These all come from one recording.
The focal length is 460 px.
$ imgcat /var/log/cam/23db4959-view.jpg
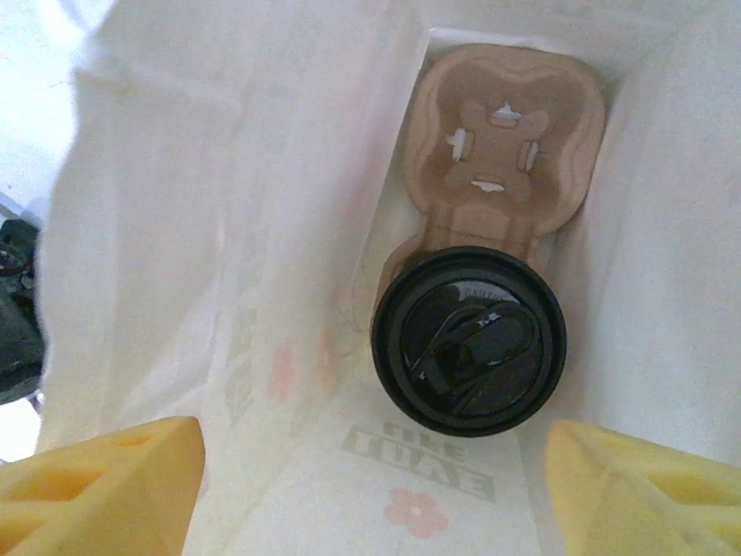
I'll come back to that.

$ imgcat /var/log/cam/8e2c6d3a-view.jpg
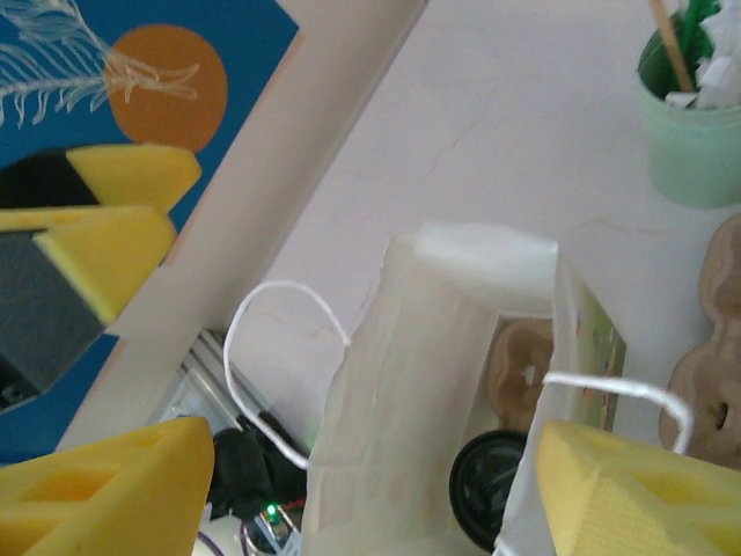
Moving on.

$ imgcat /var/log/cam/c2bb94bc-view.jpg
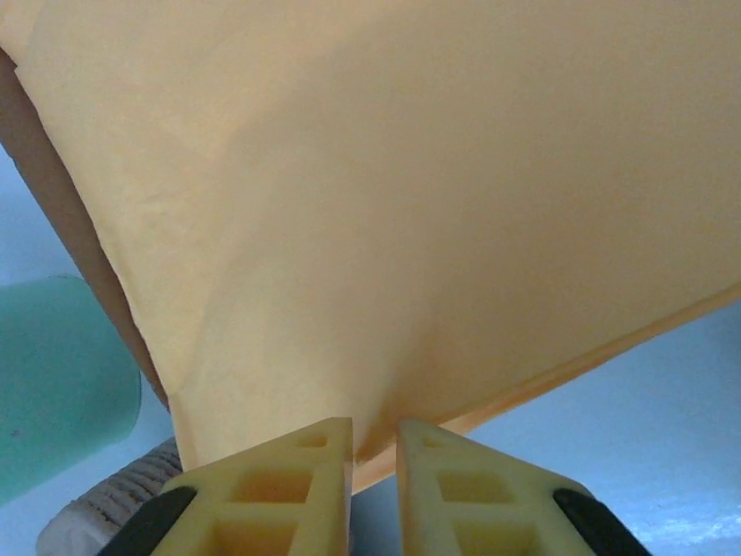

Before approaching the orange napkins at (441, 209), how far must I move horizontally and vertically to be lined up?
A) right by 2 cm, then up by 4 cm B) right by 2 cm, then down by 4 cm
A)
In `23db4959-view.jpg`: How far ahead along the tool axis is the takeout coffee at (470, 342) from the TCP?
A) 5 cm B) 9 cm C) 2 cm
B)
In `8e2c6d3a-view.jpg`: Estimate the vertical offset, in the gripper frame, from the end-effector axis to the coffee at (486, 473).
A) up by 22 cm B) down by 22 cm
B)
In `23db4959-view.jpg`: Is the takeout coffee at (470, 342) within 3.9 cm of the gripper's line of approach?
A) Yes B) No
B)
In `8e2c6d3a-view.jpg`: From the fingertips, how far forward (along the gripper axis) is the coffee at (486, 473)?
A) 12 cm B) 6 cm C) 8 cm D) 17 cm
D)
